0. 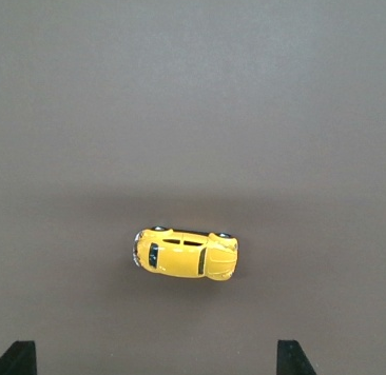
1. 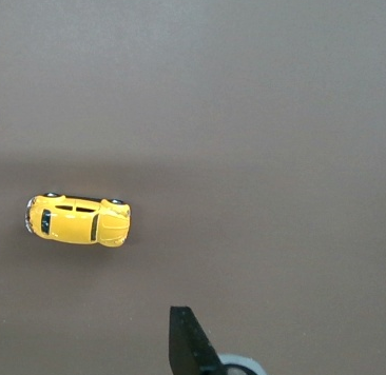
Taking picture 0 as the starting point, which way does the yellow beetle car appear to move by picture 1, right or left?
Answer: left
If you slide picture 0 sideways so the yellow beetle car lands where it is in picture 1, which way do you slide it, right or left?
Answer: left
